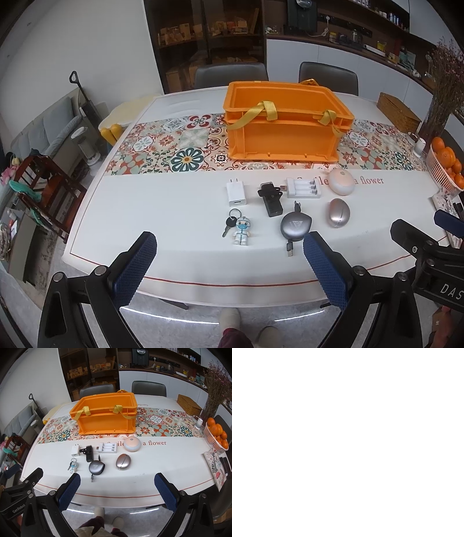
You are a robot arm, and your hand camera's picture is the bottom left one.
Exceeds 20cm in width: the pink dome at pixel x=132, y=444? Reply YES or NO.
NO
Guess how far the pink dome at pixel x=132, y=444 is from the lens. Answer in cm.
I'd say 34.7cm.
